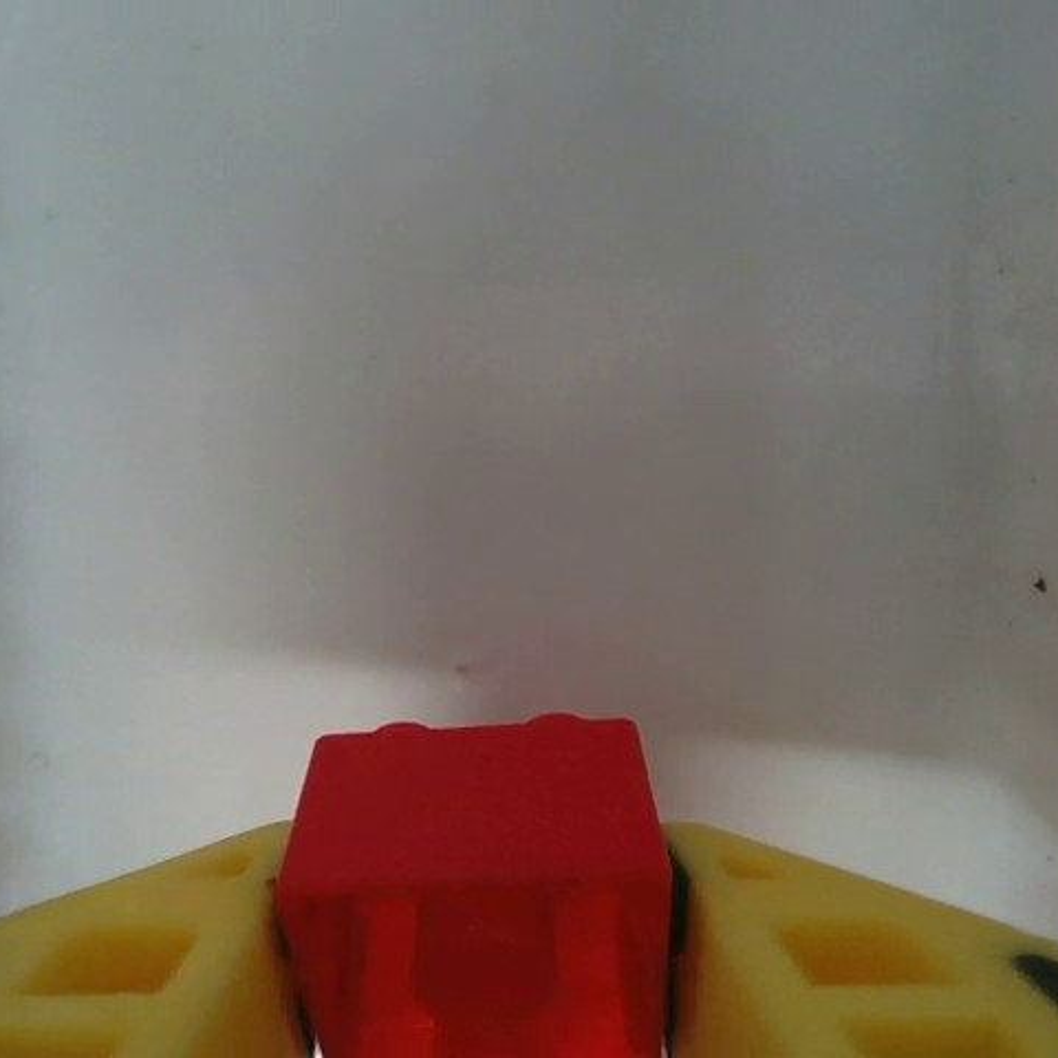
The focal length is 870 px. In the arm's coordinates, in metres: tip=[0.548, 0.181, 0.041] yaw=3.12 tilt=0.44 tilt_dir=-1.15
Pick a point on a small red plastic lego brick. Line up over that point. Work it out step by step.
Small red plastic lego brick: pixel (472, 869)
Spot straight below the gripper: (488, 865)
Gap right in the image ≈ 0.002 m
Gap up in the image ≈ 0.009 m
Image right, in the arm's axes = (cos(yaw), sin(yaw)) = (cos(3.12), sin(3.12)) = (-1.000, 0.022)
Image up, in the arm's axes = (-sin(yaw), cos(yaw)) = (-0.022, -1.000)
Move = gap right · image right + gap up · image up = 0.002 · (-1.000, 0.022) + 0.009 · (-0.022, -1.000) = (-0.002, -0.009) m
Target = tip + move = (0.548, 0.181) + (-0.002, -0.009) = (0.546, 0.172) m
Length of the move = √((-0.002)² + (-0.009)²) = 0.009 m
Already lined up (within 0.02 m)? 0.009 < 0.02, so yes
